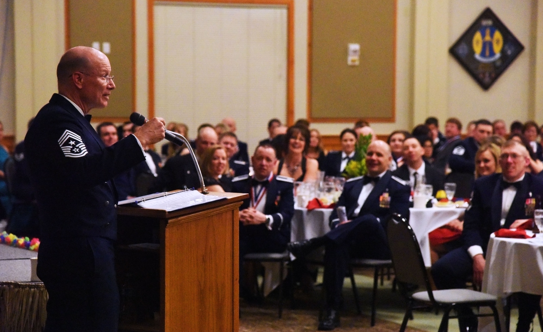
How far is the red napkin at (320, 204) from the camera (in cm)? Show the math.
Opposite edges: (306, 206), (335, 204)
True size: about 24.3 cm
Size in pixels = sqrt((335 - 306)^2 + (206 - 204)^2) = 29 px
Focal length: about 1350 px
Depth = focal length * true size / size in pixels = 1350 * 24.3 / 29 = 1131.2 cm
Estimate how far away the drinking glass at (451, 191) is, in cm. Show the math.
Opposite edges: (450, 182), (450, 201)
True size: about 15.7 cm
Size in pixels = 201 - 182 = 19 px
Depth = focal length * true size / size in pixels = 1350 * 15.7 / 19 = 1115.5 cm
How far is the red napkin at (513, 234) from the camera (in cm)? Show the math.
Opposite edges: (495, 235), (533, 235)
True size: about 22.0 cm
Size in pixels = 533 - 495 = 38 px
Depth = focal length * true size / size in pixels = 1350 * 22.0 / 38 = 781.6 cm
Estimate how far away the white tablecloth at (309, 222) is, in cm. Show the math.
Opposite edges: (290, 227), (330, 227)
True size: about 32.0 cm
Size in pixels = 330 - 290 = 40 px
Depth = focal length * true size / size in pixels = 1350 * 32.0 / 40 = 1080.0 cm
